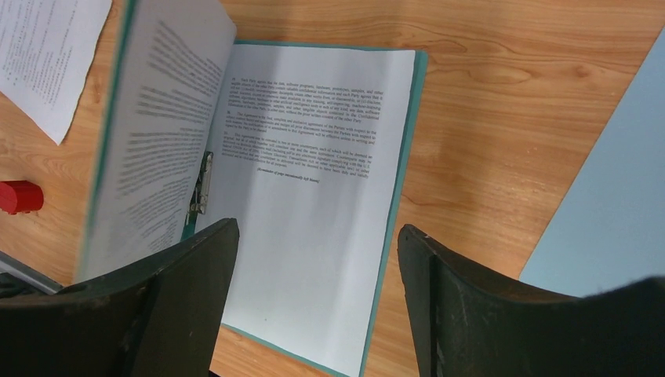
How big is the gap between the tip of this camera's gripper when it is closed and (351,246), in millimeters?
166

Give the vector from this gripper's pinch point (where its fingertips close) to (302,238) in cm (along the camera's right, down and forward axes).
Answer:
(-2.0, 3.2, 17.8)

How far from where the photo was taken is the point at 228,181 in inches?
14.04

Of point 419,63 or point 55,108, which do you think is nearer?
point 419,63

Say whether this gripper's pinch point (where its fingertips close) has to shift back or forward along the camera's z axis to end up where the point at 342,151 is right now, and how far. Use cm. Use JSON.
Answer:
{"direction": "forward", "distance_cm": 15.8}

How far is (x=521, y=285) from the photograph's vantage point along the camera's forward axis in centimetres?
7.9

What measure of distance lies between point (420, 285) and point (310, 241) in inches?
8.72

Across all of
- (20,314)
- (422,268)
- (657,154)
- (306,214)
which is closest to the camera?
(20,314)

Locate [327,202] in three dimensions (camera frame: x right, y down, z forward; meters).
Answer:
(-0.001, 0.015, 0.316)

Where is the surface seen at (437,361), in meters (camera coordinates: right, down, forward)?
(0.030, 0.049, 0.093)

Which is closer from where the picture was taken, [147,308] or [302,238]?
[147,308]

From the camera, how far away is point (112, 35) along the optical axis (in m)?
0.418

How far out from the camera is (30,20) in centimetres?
47.8

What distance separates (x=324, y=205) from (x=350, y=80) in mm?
116

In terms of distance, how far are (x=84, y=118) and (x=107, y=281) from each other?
47.0 centimetres

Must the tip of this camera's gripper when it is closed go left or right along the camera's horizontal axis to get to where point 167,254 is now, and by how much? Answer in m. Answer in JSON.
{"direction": "left", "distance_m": 0.043}

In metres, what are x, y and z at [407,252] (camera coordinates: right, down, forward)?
(0.030, 0.025, 0.128)

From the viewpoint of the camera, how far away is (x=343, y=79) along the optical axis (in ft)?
0.994

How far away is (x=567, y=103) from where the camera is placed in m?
0.241

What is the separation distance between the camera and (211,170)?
0.364 metres

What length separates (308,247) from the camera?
0.325 m

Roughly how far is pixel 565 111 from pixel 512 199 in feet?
0.240

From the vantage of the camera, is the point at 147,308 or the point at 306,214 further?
the point at 306,214

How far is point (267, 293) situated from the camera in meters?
0.347

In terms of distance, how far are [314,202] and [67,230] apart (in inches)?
15.48

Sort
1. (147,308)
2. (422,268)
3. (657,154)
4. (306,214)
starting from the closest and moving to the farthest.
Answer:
1. (147,308)
2. (422,268)
3. (657,154)
4. (306,214)

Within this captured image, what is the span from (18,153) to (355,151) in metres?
0.540
